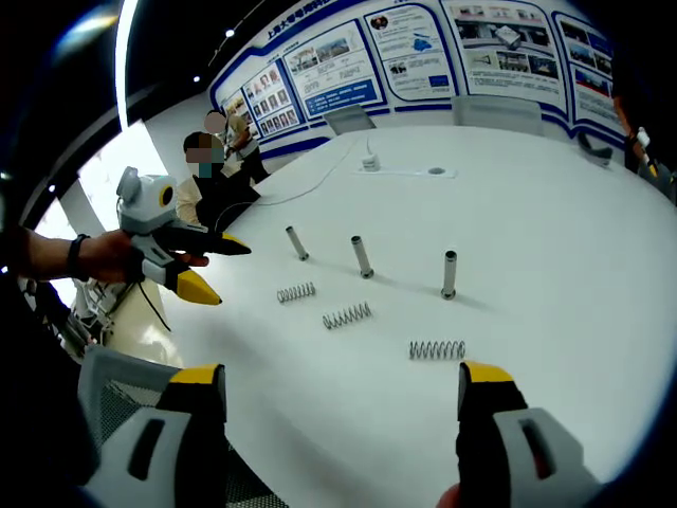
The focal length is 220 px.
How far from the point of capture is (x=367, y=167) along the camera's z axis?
0.528 m

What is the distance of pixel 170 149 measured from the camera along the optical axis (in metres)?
2.938

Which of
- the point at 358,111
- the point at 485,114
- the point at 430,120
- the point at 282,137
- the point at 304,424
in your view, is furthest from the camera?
the point at 282,137

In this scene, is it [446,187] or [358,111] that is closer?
[446,187]

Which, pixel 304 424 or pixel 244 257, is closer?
pixel 304 424

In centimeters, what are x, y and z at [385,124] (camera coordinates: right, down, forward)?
(45.7, -147.9, 203.0)

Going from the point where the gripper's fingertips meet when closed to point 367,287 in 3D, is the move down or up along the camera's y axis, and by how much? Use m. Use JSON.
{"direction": "up", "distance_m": 0.032}

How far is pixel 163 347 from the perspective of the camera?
1.452 metres

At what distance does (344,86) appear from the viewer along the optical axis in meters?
1.903

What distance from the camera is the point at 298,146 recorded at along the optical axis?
9.794 ft

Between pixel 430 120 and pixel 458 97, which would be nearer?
pixel 458 97

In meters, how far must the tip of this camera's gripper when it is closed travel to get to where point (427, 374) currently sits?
0.090

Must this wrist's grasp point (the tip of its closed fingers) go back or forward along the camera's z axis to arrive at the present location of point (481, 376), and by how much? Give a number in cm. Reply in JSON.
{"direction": "back", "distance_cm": 4.9}

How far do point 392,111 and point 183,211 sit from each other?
2084 mm

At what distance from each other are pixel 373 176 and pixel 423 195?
17.3 cm

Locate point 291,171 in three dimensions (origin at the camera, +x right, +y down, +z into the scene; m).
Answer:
(-0.197, -0.346, 0.788)

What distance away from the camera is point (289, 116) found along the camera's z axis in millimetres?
2633

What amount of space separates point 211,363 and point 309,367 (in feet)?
0.496

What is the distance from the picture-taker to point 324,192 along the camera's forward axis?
1.719ft

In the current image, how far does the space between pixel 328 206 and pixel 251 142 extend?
232.5cm

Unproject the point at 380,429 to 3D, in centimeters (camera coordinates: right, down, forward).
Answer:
(3.1, 13.8, 14.4)

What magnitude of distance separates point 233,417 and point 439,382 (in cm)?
21.4

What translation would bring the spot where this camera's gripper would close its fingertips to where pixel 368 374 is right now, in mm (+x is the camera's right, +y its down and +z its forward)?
(20, 41, 61)

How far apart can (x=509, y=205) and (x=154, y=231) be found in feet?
1.701

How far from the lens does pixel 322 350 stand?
0.220 m

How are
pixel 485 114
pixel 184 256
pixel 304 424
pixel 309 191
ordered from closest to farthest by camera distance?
pixel 304 424 → pixel 184 256 → pixel 309 191 → pixel 485 114

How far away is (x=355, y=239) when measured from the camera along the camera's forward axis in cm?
25.1
